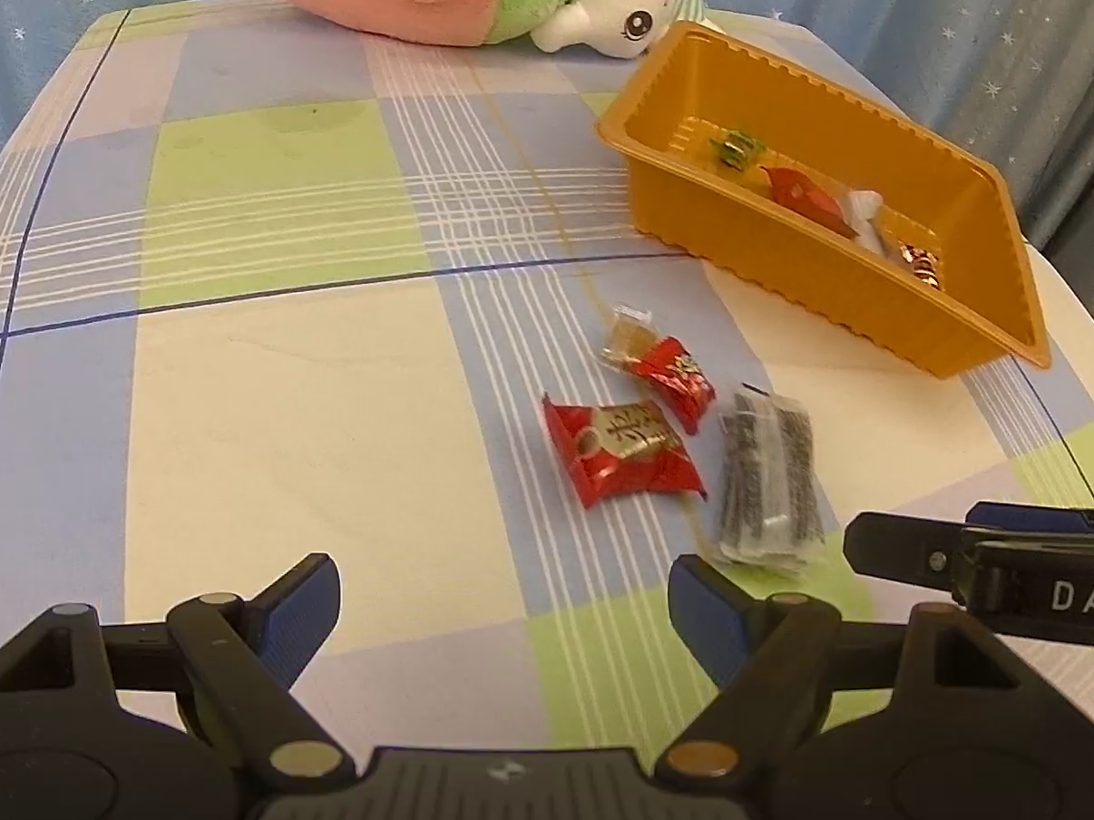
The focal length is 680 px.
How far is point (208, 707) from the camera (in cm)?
7.2
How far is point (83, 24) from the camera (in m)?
0.55
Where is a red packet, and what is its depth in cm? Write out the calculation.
Pixel: (620, 446)
Opposite edges: (557, 452), (679, 438)
Apparent span = √((679 − 557)² + (452 − 438)²) = 123 px
Physical span ≈ 4.8 cm
Distance from the camera = focal length × physical span ÷ apparent span = 680 × 4.8 ÷ 123 = 26.5 cm
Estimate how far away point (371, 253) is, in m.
0.34
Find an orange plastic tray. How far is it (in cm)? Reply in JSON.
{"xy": [701, 86], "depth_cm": 44.4}
